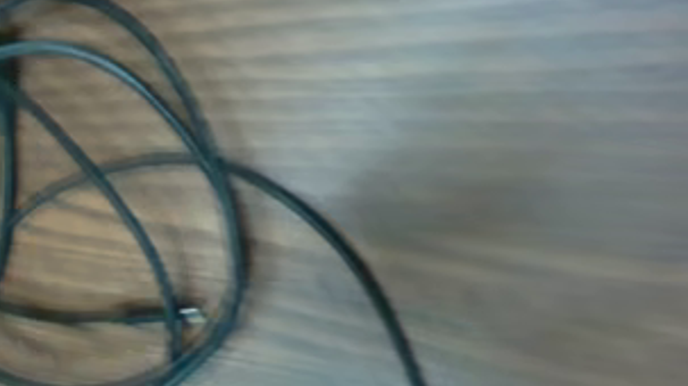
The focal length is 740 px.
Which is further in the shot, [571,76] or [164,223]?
[164,223]

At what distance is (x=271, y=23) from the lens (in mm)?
251

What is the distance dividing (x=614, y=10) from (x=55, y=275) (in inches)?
8.37

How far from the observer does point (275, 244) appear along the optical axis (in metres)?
0.258

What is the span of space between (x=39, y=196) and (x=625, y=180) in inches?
8.04

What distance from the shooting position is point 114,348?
273mm

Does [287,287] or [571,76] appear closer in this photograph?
[571,76]

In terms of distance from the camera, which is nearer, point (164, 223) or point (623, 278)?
point (623, 278)

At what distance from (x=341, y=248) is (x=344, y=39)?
0.069 meters

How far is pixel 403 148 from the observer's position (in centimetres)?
24.8

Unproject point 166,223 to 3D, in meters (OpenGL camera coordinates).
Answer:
(-0.065, -0.011, -0.264)

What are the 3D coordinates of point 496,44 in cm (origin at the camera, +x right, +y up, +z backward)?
(4.6, 4.5, -24.0)

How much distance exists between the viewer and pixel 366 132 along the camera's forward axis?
249mm

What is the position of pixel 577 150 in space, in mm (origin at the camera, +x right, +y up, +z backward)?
(71, 12, -239)

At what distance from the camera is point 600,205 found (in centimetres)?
23.9

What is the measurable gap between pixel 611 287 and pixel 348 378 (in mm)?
91

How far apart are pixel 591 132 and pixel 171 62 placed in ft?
0.458

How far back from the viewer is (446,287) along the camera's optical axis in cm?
25.0

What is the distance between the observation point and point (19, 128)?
0.888 feet

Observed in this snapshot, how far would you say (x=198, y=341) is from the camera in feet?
0.874
